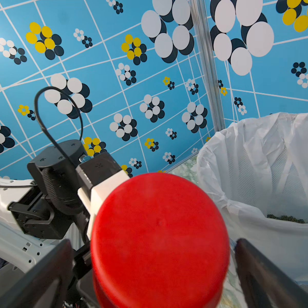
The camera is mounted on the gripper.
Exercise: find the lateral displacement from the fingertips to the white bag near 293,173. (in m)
Should be 0.29 m to the right.
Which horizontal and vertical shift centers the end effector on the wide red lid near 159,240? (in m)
You'd go 0.00 m to the right and 0.02 m up.
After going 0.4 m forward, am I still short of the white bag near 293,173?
No.
